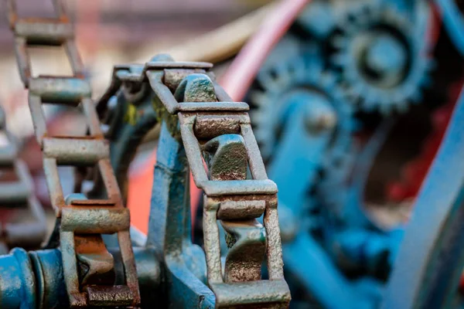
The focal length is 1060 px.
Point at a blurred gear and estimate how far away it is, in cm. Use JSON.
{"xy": [287, 87], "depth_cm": 112.8}
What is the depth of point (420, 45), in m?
1.177
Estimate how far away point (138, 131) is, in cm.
72.9
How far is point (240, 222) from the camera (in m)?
0.590
